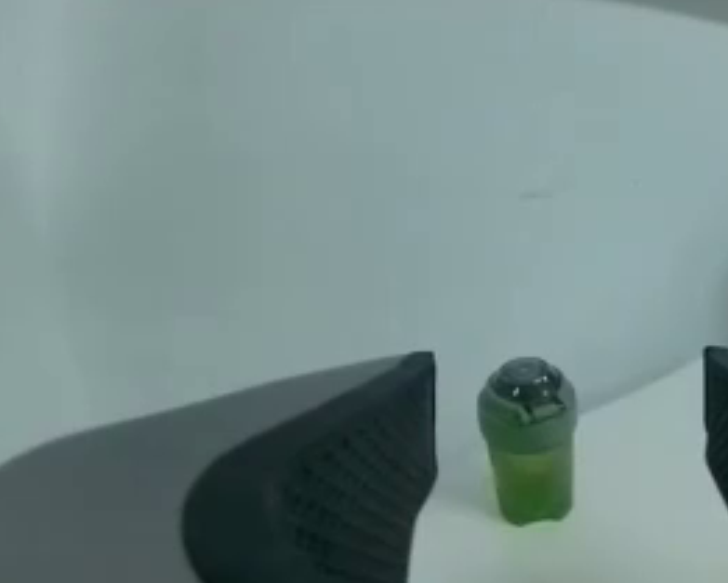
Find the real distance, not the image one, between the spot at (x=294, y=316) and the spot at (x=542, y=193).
about 335 millimetres
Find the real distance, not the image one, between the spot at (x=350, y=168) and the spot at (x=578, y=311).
about 363 millimetres
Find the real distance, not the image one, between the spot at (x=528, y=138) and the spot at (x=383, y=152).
about 184 millimetres
